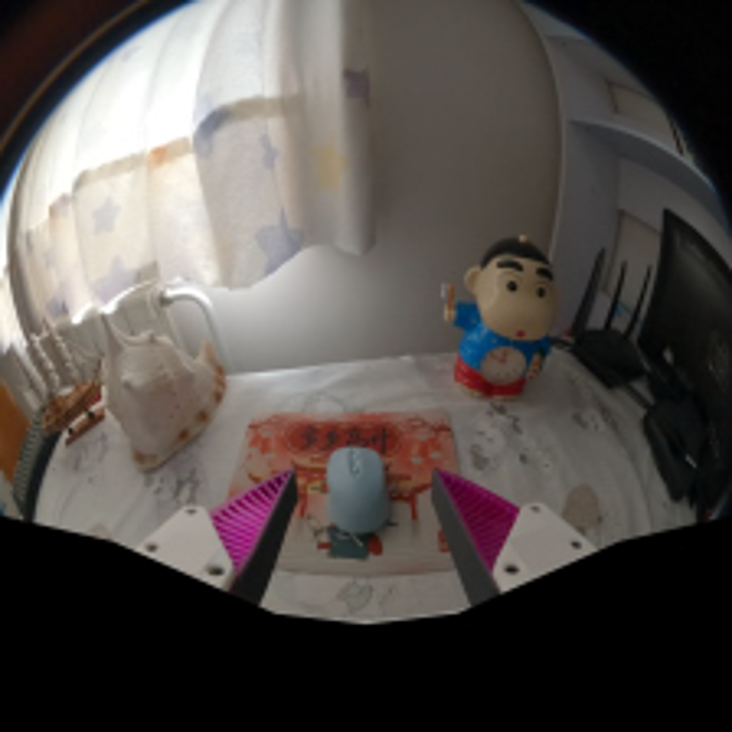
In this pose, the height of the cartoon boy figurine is 21 centimeters.
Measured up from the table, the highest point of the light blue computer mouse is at 4 centimeters.
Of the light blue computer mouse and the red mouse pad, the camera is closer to the light blue computer mouse.
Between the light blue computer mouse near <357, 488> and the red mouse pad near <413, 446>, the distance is 10 centimeters.
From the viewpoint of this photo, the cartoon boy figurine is 33 centimeters away.
